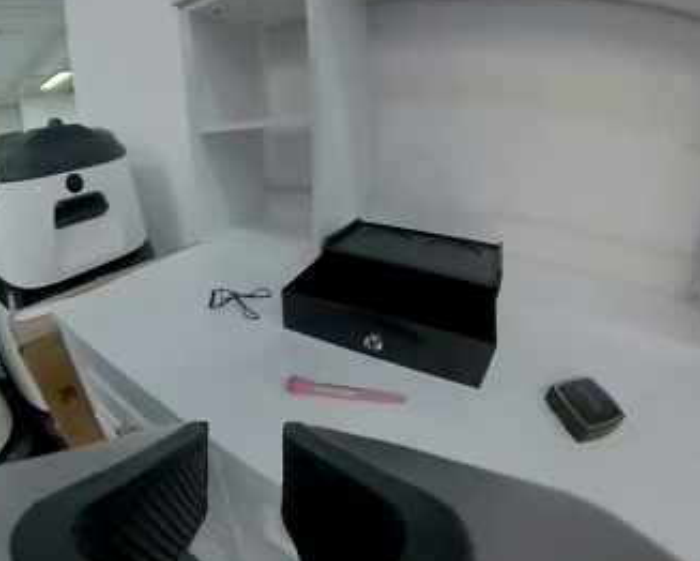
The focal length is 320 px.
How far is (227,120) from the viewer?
0.618 m

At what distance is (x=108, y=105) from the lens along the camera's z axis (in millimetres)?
969

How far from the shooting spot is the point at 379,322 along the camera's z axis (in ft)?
1.141

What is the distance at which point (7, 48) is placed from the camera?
1.924 metres

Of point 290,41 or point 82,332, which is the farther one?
point 290,41

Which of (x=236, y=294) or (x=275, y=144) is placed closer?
(x=236, y=294)

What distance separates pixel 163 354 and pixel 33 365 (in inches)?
15.57

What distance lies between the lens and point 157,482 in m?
0.069

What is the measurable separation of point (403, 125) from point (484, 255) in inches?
12.98

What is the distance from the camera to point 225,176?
654 millimetres

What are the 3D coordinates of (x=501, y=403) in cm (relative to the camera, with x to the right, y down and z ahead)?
(15.8, 12.2, 32.4)

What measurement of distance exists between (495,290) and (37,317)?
80.1 centimetres

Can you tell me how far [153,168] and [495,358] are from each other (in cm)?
117.9

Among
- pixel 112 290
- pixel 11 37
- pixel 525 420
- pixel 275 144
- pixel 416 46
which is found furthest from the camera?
pixel 11 37

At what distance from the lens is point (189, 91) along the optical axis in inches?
20.40

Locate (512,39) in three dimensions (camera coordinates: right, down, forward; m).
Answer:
(0.316, -0.414, 0.503)

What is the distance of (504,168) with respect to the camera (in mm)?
606

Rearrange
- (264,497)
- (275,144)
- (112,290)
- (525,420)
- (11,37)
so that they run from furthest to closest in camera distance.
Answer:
(11,37) > (275,144) > (112,290) > (525,420) > (264,497)

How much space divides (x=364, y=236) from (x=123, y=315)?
0.396 metres

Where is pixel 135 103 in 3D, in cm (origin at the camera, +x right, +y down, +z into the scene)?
(-73.7, -66.2, 90.7)

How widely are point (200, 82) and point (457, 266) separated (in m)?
0.564

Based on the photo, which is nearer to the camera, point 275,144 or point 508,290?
point 508,290

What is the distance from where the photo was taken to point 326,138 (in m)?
0.495
